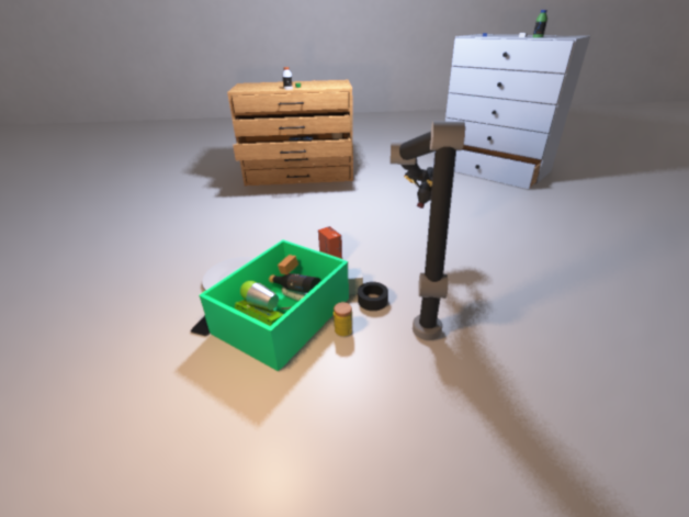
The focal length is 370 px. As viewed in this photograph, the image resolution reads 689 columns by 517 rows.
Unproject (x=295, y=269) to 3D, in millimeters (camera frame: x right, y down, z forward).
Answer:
(-194, 45, 1475)

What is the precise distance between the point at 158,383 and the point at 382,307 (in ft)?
2.460

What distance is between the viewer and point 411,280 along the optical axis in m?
1.488

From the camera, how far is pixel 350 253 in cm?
166.9

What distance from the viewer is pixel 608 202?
2038 mm

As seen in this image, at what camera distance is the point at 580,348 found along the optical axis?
1171mm

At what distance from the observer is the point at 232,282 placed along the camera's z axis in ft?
4.140

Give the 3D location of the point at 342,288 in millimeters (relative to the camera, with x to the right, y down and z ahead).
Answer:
(-7, 107, 1333)

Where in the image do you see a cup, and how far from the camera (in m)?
(261,296), 1.188 m

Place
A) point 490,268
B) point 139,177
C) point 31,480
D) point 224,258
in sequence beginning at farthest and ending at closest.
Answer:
point 139,177 > point 224,258 > point 490,268 > point 31,480

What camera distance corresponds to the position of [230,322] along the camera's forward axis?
3.729ft

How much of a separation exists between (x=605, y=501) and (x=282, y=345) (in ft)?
2.789

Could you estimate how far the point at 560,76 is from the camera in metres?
1.947

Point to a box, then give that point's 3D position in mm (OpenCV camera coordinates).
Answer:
(330, 242), at (-56, -64, 1492)

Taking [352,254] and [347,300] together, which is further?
[352,254]

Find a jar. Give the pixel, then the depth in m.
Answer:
(343, 319), 1.192 m

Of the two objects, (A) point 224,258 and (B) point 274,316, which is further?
(A) point 224,258

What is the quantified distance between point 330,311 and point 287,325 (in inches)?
9.39

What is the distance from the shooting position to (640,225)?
1817 millimetres

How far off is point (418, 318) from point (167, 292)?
38.04 inches
